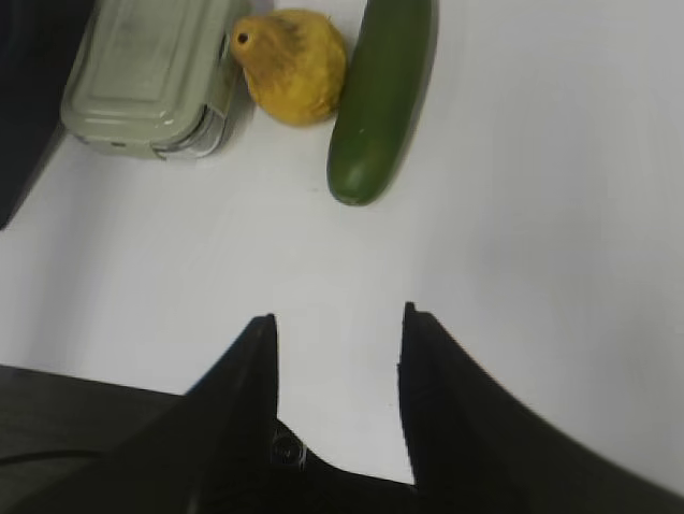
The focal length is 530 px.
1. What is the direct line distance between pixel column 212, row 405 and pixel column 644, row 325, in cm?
26.7
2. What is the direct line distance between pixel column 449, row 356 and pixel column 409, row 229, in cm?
22.8
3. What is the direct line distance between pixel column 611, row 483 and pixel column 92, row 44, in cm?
37.7
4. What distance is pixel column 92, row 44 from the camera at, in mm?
341
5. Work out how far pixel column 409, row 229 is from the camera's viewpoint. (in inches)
12.7
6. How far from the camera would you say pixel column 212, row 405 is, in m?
0.081
